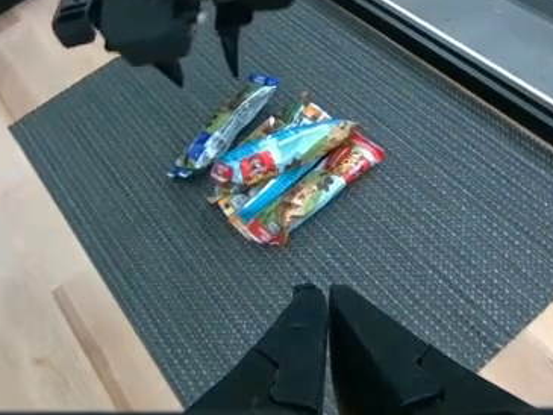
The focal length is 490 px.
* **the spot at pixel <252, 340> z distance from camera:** 369 millimetres
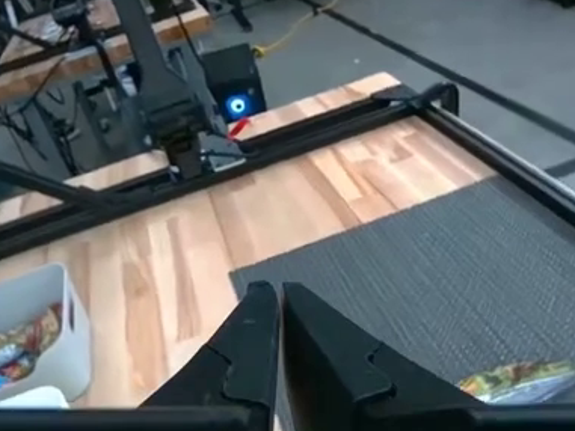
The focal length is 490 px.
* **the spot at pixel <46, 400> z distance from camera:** 385 millimetres
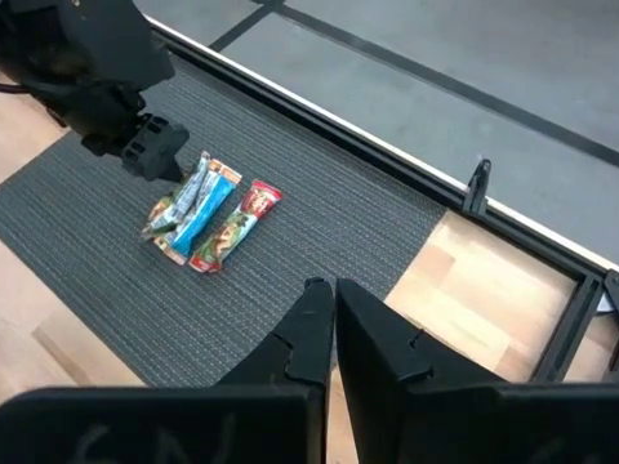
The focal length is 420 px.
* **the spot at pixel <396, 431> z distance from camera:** 61 millimetres
